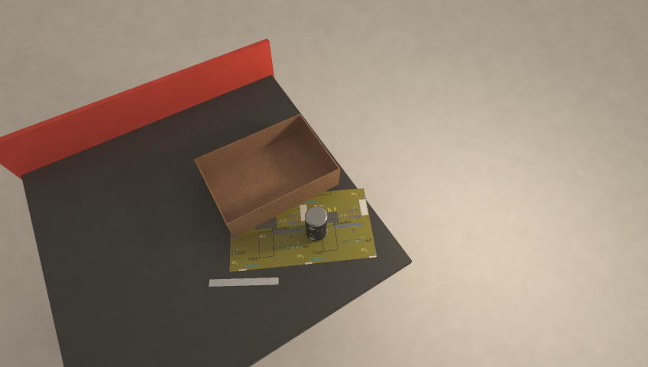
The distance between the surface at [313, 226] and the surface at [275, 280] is 20.4 centimetres.
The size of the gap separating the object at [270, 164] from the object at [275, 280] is 13.2 centimetres.
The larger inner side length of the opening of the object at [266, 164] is 38.7 centimetres.
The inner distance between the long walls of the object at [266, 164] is 26.3 centimetres.
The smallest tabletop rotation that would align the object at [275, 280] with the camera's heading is 87°.
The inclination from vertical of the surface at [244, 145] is 0°.
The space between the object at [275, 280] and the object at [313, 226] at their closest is 15.2 centimetres.
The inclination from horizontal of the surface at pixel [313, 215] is 0°.
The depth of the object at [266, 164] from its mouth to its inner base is 9.4 centimetres.
